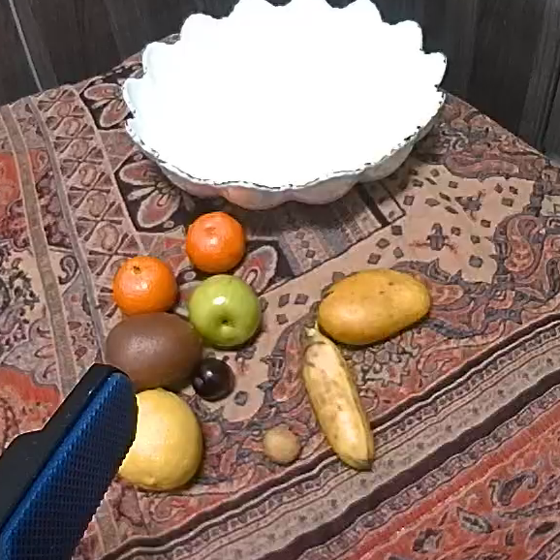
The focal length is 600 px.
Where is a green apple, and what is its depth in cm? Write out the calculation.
Location: (224, 310)
Edges: (203, 280), (246, 343)
Size in pixels = √((246 - 203)² + (343 - 280)²) = 76 px
True size ≈ 5.0 cm
Distance = focal length × true size / size in pixels = 600 × 5.0 / 76 = 39.5 cm
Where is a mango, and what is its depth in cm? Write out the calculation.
Location: (374, 305)
Edges: (316, 325), (427, 288)
Size in pixels = √((427 - 316)² + (325 - 288)²) = 117 px
True size ≈ 7.9 cm
Distance = focal length × true size / size in pixels = 600 × 7.9 / 117 = 40.5 cm
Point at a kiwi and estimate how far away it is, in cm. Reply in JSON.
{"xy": [153, 350], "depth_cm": 34.5}
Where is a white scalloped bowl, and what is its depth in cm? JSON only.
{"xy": [285, 110], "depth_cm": 57.1}
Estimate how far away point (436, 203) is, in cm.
48.3
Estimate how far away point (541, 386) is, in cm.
37.4
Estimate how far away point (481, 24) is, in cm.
61.1
